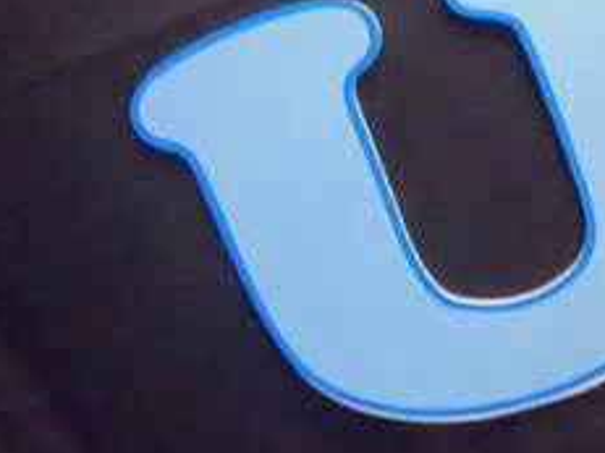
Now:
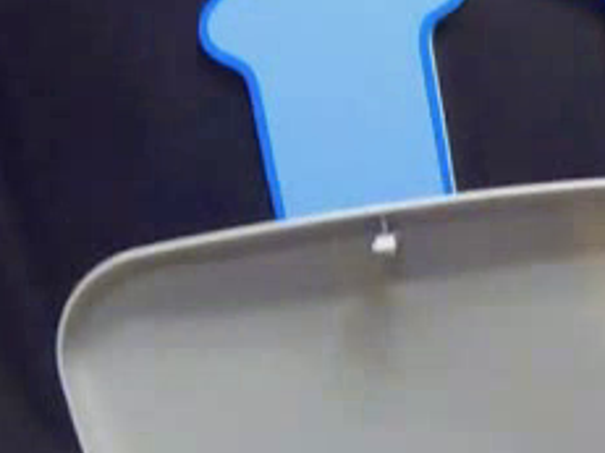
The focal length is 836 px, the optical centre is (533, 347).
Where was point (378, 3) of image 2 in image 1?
[298, 68]
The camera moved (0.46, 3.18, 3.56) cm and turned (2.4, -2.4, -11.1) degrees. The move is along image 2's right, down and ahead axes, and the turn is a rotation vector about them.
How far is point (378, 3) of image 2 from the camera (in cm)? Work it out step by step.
Same point in image 1: (298, 68)
Lens distortion: too large to triangulate
Estimated depth ≈ 43.7 cm
